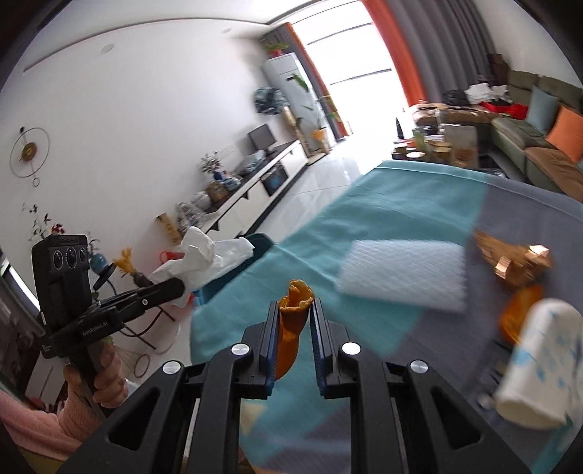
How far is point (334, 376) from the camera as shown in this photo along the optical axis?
0.228 feet

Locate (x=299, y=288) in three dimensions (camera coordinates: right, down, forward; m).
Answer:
(0.003, 0.020, 0.124)

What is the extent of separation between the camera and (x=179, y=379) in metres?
0.061

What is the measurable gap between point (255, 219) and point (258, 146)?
1.043 m

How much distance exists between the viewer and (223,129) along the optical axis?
2.122m

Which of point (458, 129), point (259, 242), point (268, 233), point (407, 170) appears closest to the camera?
point (407, 170)

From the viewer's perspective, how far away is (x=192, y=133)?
1822 millimetres

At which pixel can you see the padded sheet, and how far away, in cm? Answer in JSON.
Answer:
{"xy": [404, 271], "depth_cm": 17.2}

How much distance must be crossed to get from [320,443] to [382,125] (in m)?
3.839

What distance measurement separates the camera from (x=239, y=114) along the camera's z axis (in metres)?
2.287

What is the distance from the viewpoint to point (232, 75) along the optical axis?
2.126 m

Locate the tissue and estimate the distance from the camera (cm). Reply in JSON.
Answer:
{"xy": [204, 255], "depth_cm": 19.7}

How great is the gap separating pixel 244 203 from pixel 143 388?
1969 mm

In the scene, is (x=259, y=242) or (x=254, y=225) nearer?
(x=259, y=242)

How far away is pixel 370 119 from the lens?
3022 millimetres

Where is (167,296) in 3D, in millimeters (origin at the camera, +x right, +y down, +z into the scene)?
(-120, 42, 186)

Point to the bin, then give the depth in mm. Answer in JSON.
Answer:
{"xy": [260, 242], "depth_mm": 482}

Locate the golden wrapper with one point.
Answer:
[513, 263]

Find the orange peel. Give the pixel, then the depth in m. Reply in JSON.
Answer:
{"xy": [292, 328], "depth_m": 0.117}

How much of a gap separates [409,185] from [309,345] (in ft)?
0.839

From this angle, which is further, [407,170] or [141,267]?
[141,267]

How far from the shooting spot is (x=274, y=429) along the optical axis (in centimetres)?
13.2
